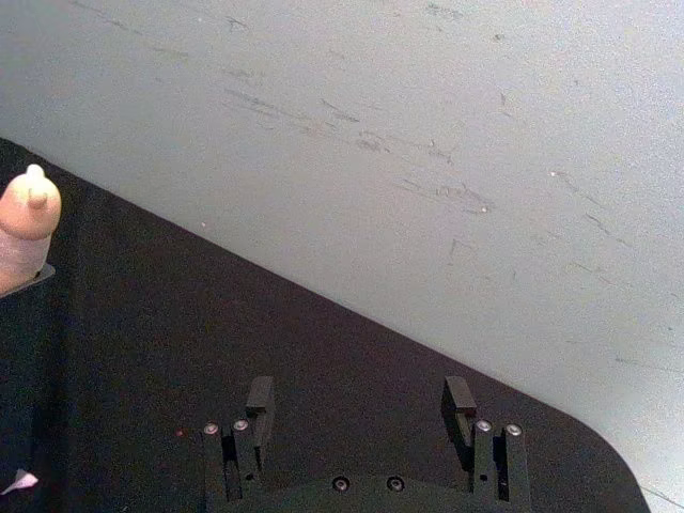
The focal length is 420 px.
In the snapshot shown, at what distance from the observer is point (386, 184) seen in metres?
0.399

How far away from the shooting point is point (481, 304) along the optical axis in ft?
1.366

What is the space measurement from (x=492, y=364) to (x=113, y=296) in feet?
1.203

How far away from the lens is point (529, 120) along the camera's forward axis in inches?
13.65

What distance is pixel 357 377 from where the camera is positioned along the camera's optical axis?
371 millimetres

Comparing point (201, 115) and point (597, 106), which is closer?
point (597, 106)

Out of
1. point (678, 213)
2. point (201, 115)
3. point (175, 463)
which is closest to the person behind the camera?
point (175, 463)

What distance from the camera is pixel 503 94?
1.133ft

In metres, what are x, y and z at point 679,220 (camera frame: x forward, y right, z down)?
(0.344, 0.280, -0.030)

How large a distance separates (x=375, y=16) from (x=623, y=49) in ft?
0.630

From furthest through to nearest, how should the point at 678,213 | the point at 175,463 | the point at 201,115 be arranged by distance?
the point at 201,115, the point at 678,213, the point at 175,463

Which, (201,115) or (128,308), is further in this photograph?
(201,115)

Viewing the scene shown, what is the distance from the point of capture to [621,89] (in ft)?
1.056

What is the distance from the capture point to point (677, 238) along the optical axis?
1.144 feet

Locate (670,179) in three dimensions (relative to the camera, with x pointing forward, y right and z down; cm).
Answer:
(33.5, 26.6, -6.3)

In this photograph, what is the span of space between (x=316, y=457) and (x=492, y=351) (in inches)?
8.62

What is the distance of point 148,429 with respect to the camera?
286 mm

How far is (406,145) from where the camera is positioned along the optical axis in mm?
382

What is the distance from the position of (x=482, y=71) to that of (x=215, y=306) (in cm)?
30.5

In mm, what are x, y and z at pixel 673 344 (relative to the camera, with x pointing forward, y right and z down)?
(380, 305, 80)

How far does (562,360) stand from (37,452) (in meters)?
0.437

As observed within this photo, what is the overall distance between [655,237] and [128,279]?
0.455 metres

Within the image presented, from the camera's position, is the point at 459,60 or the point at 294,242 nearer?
the point at 459,60
